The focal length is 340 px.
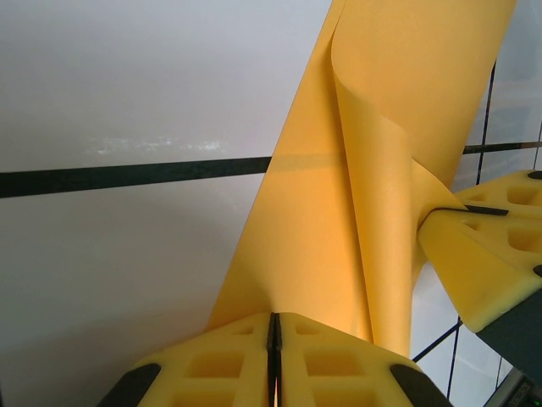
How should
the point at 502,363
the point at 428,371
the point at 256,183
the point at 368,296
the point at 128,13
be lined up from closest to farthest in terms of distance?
the point at 128,13
the point at 256,183
the point at 368,296
the point at 428,371
the point at 502,363

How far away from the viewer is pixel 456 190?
0.525 ft

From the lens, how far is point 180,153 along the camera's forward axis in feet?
0.228

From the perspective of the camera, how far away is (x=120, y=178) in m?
0.063

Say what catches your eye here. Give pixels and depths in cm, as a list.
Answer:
- sheet (373,127): 8.7 cm

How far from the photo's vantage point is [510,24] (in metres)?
0.164

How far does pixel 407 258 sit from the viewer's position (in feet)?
0.355

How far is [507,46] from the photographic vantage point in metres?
0.167

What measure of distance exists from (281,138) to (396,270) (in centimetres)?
5.8

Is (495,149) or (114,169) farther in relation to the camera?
(495,149)

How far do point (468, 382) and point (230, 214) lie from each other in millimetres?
236

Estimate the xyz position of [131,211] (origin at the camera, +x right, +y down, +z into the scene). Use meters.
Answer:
(-0.027, 0.001, 0.065)

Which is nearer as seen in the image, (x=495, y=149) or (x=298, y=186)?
(x=298, y=186)

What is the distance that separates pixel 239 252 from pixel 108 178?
35 millimetres

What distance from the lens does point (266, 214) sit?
0.087m

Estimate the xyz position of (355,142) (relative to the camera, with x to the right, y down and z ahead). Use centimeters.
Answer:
(2.3, -1.7, 9.1)

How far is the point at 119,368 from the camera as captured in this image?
0.228ft

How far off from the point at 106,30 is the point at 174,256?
45 millimetres
